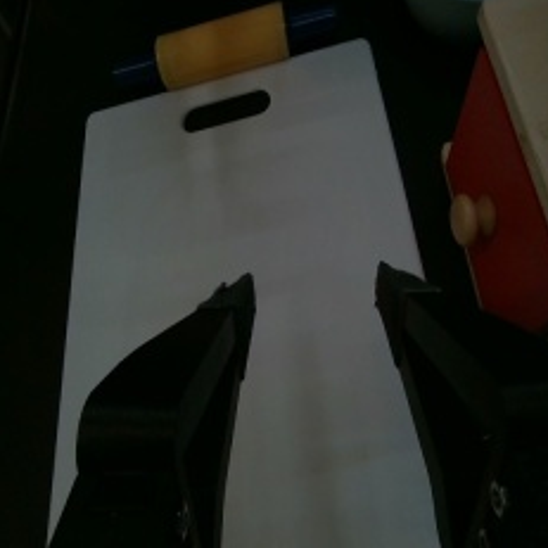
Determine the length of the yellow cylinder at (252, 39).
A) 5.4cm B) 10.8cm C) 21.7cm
B
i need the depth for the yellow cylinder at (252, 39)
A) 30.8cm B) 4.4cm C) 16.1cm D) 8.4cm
A
